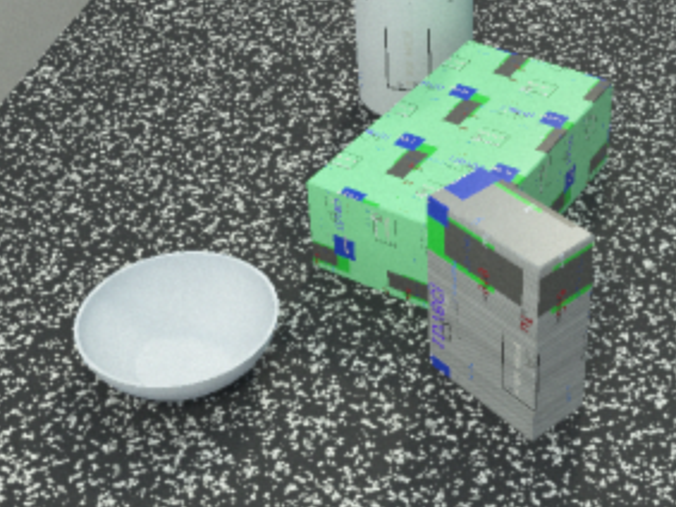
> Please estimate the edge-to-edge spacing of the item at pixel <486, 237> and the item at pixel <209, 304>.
6.6 cm.
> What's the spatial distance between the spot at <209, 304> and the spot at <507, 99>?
18.3 cm.
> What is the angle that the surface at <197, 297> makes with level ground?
45 deg.
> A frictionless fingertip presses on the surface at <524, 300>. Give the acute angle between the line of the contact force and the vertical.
90 deg.
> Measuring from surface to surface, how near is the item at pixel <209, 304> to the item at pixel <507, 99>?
4.1 cm.
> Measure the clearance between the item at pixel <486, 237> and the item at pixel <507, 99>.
0.6 cm.
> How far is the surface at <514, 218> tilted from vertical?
90 deg.
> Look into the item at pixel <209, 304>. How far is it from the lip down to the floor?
2.6 cm.
